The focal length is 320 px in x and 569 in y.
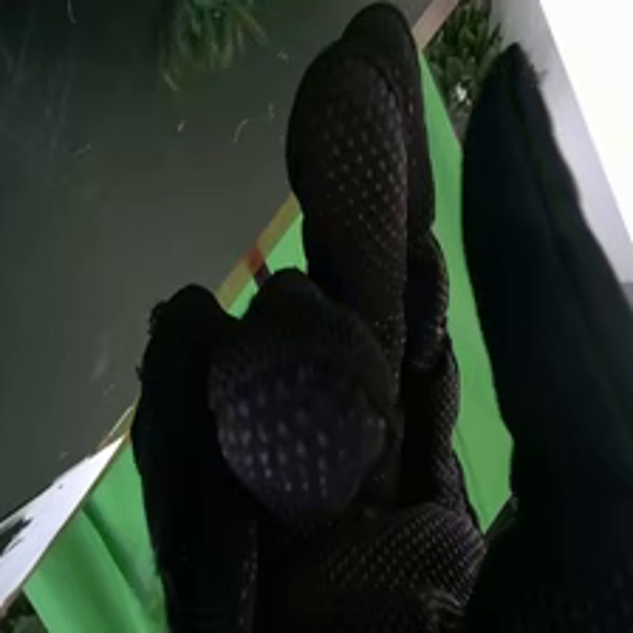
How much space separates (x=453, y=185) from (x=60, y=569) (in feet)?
5.692

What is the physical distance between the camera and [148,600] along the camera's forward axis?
1.231m

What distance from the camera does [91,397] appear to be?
0.235m

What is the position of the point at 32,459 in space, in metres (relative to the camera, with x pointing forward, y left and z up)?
(0.218, 0.198, -0.056)

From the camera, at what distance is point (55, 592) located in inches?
45.86

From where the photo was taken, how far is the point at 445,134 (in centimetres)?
131.1

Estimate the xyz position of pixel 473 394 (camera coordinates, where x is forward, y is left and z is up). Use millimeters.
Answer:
(1323, -640, -188)

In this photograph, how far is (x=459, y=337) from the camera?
4.316 feet

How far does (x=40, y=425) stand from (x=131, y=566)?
4.165 ft

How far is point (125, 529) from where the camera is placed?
1.227 meters

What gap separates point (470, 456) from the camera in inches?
51.62

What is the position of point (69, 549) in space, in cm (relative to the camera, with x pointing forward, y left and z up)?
(118.9, 94.1, -49.8)

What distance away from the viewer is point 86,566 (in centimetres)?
119.6

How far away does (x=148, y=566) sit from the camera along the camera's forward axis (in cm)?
123.6
